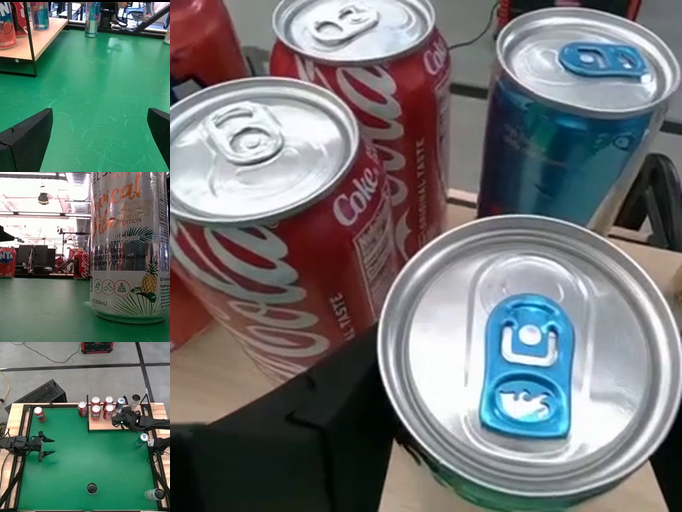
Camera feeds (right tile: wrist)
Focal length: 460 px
You point straight at the blue slim can seen at (581, 115) after moving 1.7 centimetres right and 4.8 centimetres up.
Ignoring sideways offset, the blue slim can seen at (581, 115) is ahead of the fingertips along the approach axis by 2.8 centimetres.
